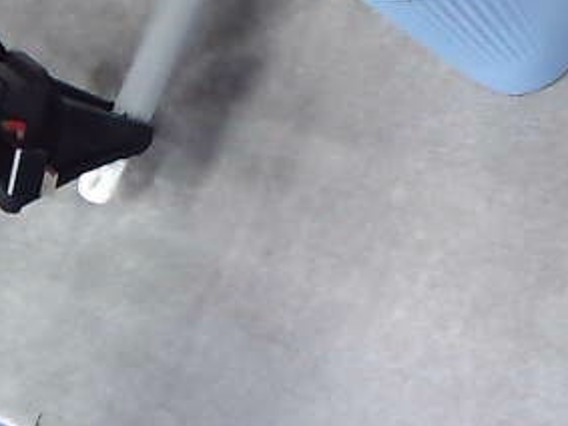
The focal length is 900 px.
<question>depth from camera for pixel column 528, row 89</question>
<answer>0.356m</answer>
<question>Along the viewing direction, how far away is pixel column 324, row 214?</question>
<answer>0.401m</answer>
<question>Camera-to-brush at pixel column 183, row 13 range?</question>
<answer>0.469m</answer>
